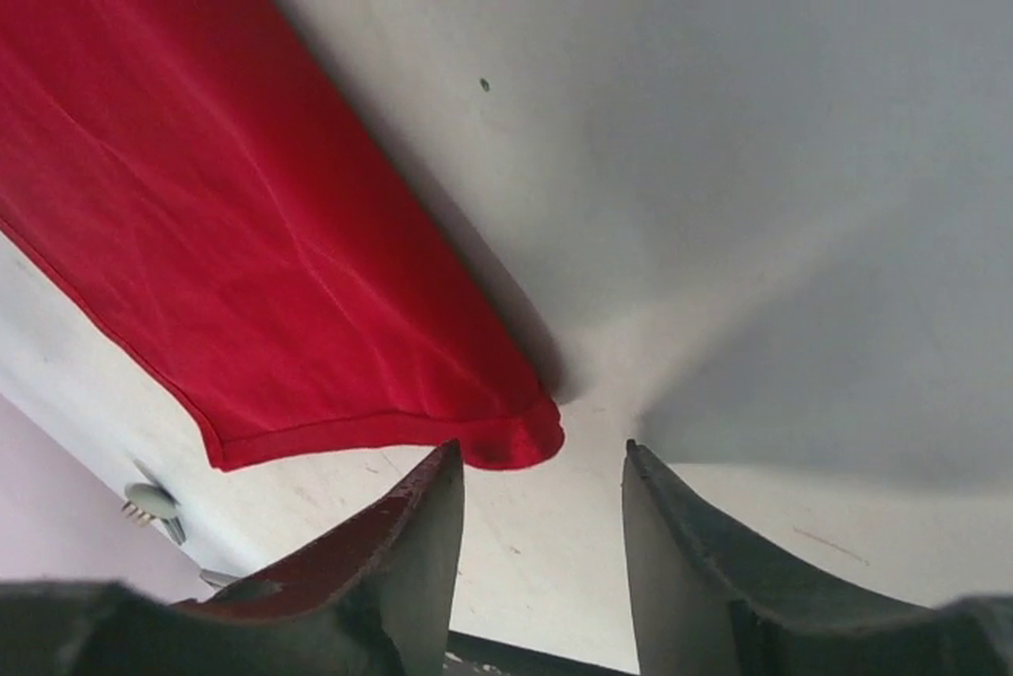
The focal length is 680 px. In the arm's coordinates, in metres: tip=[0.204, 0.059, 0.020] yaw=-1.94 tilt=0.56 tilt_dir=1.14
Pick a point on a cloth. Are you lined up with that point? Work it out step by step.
Cloth: pixel (138, 126)
Where the gripper would land: (542, 454)
Error right in the image ≈ -0.121 m
Error up in the image ≈ 0.039 m
Image right, in the arm's axes = (cos(yaw), sin(yaw)) = (cos(-1.94), sin(-1.94)) = (-0.361, -0.933)
Image up, in the arm's axes = (-sin(yaw), cos(yaw)) = (0.933, -0.361)
Move = error right · image right + error up · image up = -0.121 · (-0.361, -0.933) + 0.039 · (0.933, -0.361) = (0.080, 0.099) m
Target = tip + move = (0.204, 0.059) + (0.080, 0.099) = (0.284, 0.158) m
Distance to move = √(0.080² + 0.099²) = 0.127 m
Lined up (within 0.02 m)? 0.127 ≥ 0.02, so no
